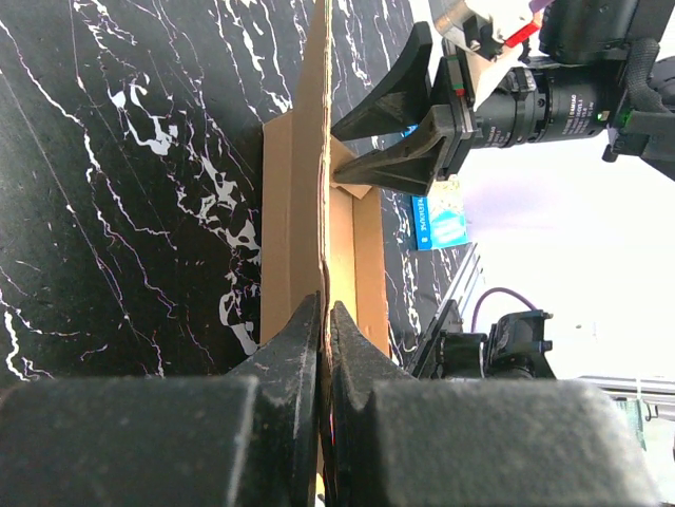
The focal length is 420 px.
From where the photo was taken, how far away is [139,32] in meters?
0.23

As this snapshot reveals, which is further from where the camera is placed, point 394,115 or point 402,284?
point 402,284

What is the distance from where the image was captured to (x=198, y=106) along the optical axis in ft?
0.86

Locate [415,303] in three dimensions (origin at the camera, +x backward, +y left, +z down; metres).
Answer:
(-0.530, -0.109, 0.061)

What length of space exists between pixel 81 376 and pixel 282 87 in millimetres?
254

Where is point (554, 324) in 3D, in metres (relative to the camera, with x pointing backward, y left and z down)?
(-0.500, -0.273, 0.083)

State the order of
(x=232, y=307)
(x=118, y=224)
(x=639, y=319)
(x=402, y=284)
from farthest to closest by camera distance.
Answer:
(x=639, y=319)
(x=402, y=284)
(x=232, y=307)
(x=118, y=224)

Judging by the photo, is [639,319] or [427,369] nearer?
[427,369]

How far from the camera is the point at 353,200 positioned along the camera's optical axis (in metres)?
0.40

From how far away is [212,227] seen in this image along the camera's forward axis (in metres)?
0.26

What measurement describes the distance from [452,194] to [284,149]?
0.39 m

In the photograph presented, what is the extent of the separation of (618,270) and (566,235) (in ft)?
0.34

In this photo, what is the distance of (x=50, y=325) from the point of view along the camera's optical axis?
18.1cm

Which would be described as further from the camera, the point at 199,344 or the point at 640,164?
the point at 640,164

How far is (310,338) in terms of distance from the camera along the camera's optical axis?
0.10m

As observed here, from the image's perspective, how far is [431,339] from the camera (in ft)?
1.84

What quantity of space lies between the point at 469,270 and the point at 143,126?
2.126 ft

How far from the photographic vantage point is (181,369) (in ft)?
0.77

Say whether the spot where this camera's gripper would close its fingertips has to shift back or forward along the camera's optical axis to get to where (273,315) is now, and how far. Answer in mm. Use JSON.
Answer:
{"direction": "forward", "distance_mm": 113}

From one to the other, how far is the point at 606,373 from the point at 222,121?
0.85 metres

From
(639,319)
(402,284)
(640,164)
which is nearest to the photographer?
(402,284)

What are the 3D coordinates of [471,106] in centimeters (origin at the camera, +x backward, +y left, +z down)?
(-27.3, -9.4, -9.9)

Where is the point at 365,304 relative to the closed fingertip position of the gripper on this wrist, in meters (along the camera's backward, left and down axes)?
(-0.217, -0.033, 0.024)

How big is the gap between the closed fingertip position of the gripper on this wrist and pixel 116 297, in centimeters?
12.0

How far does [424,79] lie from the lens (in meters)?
0.31

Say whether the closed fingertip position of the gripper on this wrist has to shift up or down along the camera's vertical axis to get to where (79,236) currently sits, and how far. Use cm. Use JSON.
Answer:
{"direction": "up", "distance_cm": 2.8}

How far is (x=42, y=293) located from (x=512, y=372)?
0.48 meters
